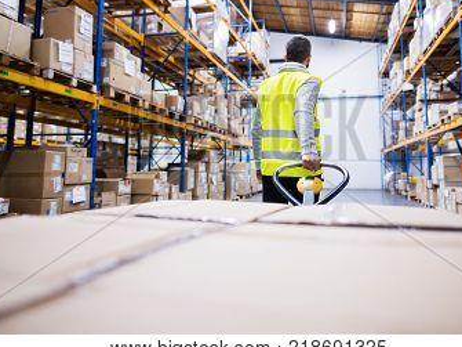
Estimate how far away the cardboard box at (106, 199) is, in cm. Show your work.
Edges: (95, 199), (116, 199)
True span ≈ 27.3 cm
Span in pixels = 116 − 95 = 21 px
Focal length ≈ 350 px
Distance = focal length × true span ÷ span in pixels = 350 × 27.3 ÷ 21 = 455.0 cm
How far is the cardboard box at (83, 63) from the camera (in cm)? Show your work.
Edges: (74, 49), (91, 81)
True span ≈ 40.7 cm
Span in pixels = √((91 − 74)² + (81 − 49)²) = 36 px
Distance = focal length × true span ÷ span in pixels = 350 × 40.7 ÷ 36 = 395.7 cm
